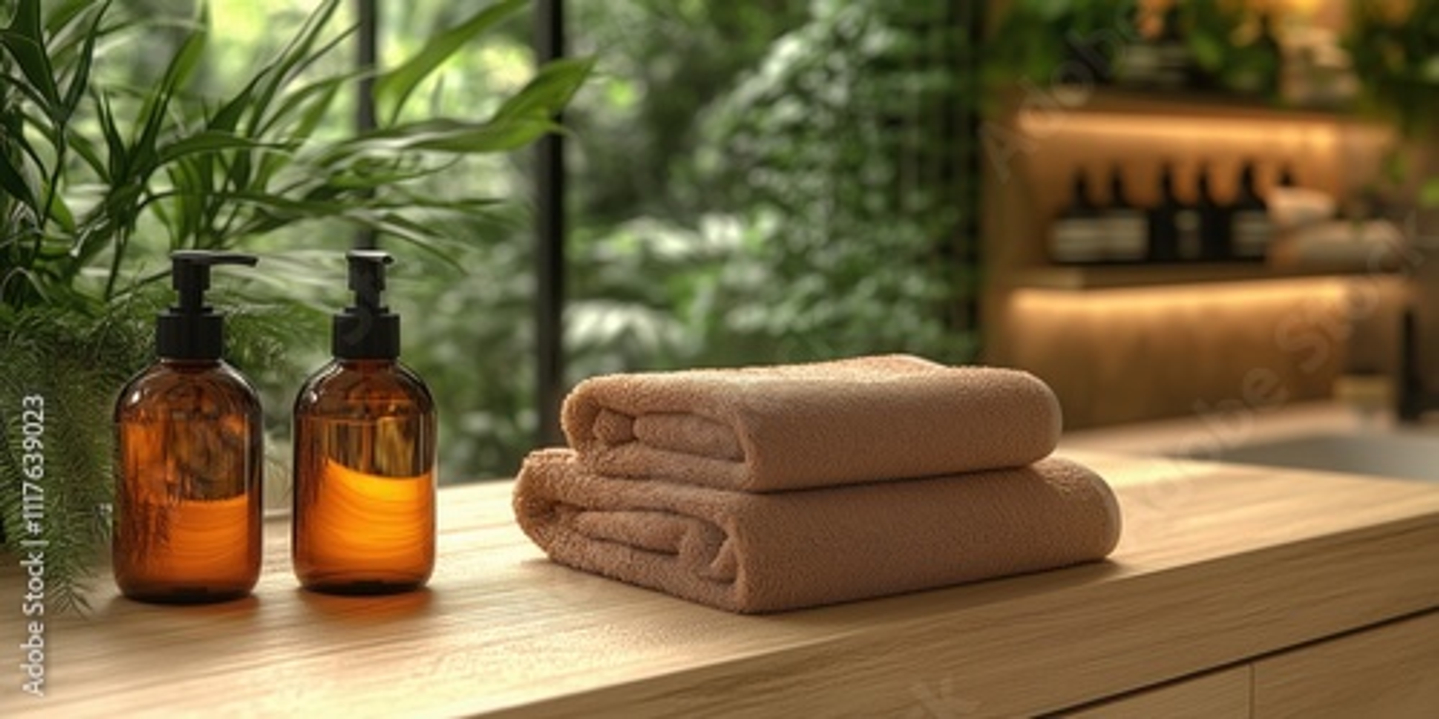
The folded towel at pixel x=815, y=530 sits 6 ft from the camera.
The camera depth at the pump nozzle at pixel x=191, y=309 is 6 ft.
Judging by eye, the stack of folded towel at pixel x=815, y=484 is 6 ft from the camera.
